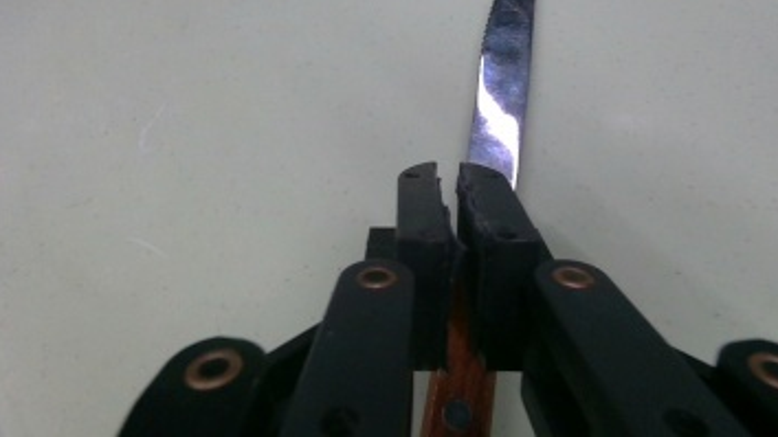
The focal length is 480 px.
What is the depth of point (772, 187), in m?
0.12
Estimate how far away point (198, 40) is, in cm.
17.2
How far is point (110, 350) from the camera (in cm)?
12.9
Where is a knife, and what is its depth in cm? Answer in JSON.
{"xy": [462, 385], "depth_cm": 7.9}
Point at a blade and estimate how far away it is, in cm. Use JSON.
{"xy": [495, 150], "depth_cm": 13.7}
